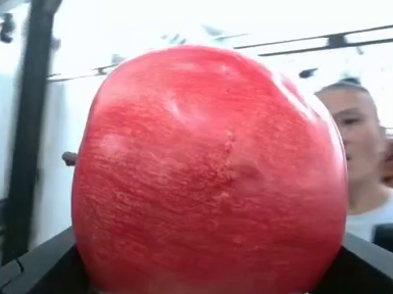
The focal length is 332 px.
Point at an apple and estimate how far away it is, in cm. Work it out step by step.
Location: (94, 264)
Opposite edges: (72, 187), (346, 187)
Span in the image = 346 - 72 = 274 px
Actual span: about 6.5 cm
Depth = focal length * actual span / span in the image = 332 * 6.5 / 274 = 7.9 cm
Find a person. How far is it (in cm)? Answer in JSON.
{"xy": [369, 151], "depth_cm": 58.9}
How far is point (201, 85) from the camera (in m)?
0.073
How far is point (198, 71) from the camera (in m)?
0.075
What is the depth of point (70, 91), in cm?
360.3
